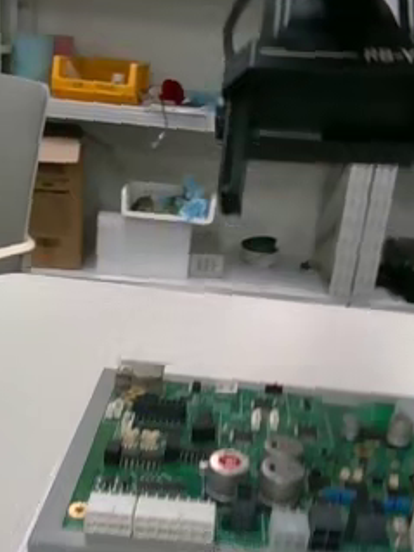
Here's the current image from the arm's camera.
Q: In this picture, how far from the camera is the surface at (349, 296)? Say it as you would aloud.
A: Two hundred seventy-seven centimetres
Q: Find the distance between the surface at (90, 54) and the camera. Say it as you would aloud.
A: Two hundred ninety-three centimetres
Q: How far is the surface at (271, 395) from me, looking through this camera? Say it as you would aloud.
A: Thirty-eight centimetres
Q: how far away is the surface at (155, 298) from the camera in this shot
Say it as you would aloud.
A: Ninety-eight centimetres
